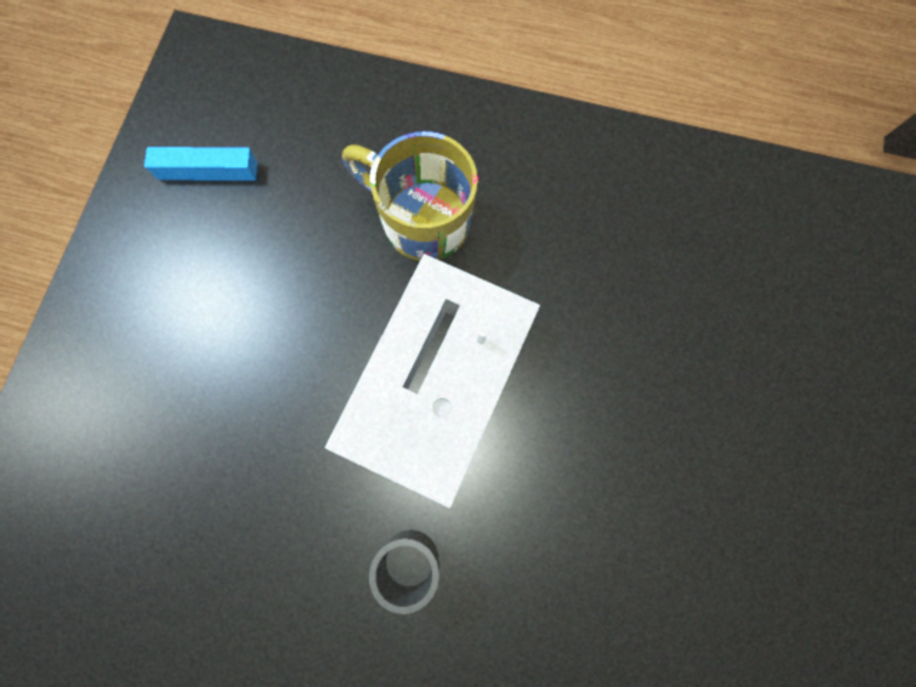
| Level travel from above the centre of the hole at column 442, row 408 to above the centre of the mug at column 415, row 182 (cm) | 15.1 cm |
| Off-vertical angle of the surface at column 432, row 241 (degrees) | 2 deg |
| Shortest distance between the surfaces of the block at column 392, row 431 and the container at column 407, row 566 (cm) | 2.4 cm |
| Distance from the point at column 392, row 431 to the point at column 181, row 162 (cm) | 26.6 cm |
